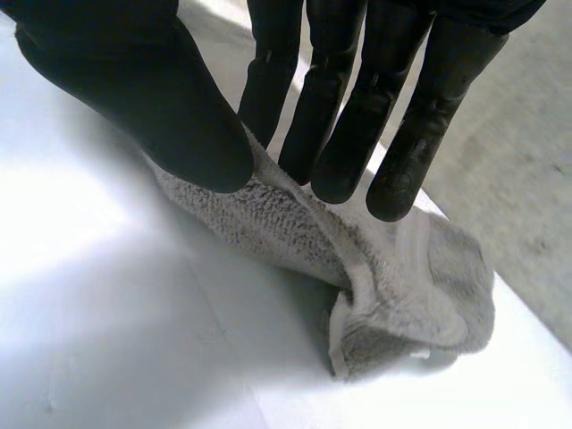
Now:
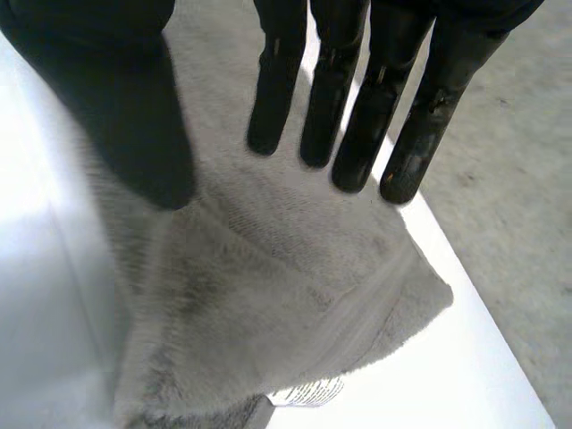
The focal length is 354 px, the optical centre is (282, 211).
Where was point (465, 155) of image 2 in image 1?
[530, 224]
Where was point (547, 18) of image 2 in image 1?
out of view
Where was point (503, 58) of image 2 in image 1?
[548, 129]
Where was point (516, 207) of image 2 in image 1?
out of view
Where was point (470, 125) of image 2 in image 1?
[529, 194]
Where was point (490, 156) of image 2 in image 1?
[558, 222]
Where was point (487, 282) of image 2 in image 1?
out of view
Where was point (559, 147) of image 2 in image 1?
out of view
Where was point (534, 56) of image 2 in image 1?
out of view
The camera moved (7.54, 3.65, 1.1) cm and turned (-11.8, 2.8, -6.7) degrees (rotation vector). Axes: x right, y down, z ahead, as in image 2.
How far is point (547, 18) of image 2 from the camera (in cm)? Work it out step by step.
In image 1: out of view, so can't triangulate
Estimated depth ≈ 47.1 cm
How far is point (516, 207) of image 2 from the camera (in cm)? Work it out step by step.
In image 1: out of view, so can't triangulate
Estimated depth ≈ 51.5 cm
